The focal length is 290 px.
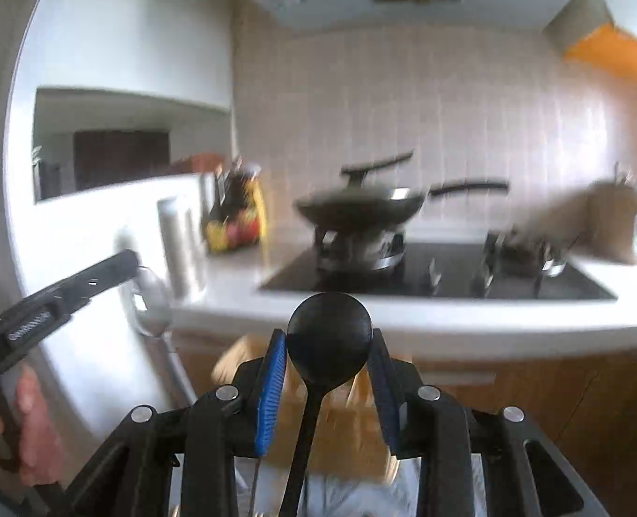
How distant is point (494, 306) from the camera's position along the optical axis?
386 mm

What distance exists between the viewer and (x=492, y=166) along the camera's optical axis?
760 millimetres

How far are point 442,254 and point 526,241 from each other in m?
0.22

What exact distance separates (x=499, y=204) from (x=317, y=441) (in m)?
0.88

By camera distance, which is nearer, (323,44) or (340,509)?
(340,509)

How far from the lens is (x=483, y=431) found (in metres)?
0.06

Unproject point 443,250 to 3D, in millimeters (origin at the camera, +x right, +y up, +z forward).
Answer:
(321, 22, 694)

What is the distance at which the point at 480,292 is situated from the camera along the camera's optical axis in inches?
17.22

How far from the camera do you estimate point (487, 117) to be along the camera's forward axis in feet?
2.36

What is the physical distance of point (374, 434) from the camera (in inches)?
8.10

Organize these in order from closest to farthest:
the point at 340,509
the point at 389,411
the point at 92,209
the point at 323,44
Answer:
the point at 389,411 → the point at 340,509 → the point at 92,209 → the point at 323,44

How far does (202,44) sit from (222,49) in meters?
0.12

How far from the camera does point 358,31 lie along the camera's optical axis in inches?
29.58

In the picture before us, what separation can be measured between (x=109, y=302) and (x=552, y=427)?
3.185 feet

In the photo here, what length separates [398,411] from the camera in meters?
0.07

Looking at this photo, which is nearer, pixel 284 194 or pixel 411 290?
pixel 411 290

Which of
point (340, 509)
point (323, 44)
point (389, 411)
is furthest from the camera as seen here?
point (323, 44)

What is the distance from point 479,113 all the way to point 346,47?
492 mm

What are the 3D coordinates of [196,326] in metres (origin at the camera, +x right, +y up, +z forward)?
(-0.226, -0.124, 0.490)

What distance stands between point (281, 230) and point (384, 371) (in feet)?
3.19

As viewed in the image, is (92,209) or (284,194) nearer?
(92,209)

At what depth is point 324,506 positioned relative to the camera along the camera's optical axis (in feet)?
0.72

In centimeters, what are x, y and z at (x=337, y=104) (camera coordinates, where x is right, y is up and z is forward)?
(5.8, 50.9, 85.7)
